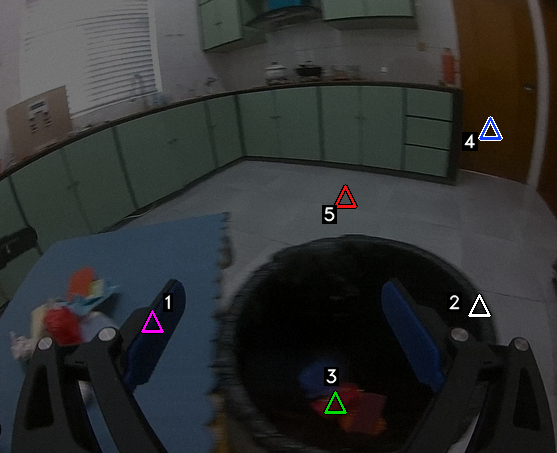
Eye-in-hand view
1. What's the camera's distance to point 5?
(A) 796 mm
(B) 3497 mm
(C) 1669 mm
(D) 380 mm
C
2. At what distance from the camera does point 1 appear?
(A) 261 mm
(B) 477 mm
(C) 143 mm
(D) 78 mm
D
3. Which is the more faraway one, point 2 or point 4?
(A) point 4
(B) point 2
A
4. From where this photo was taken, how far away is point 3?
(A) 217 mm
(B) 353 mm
B
